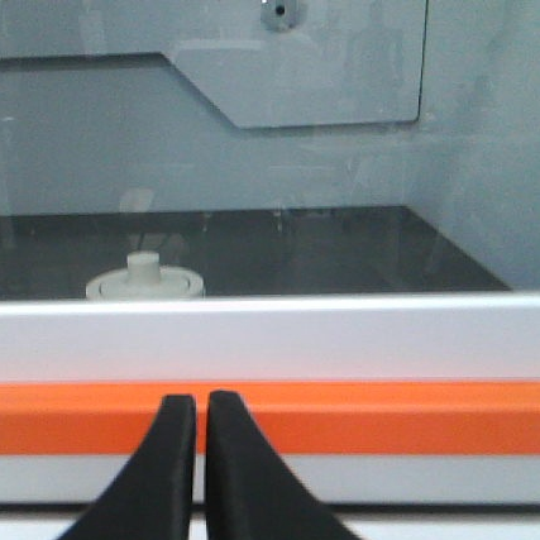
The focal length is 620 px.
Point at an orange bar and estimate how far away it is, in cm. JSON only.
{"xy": [61, 417], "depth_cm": 26.9}
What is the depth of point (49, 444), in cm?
27.2
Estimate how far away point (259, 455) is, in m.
0.094
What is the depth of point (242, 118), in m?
0.928
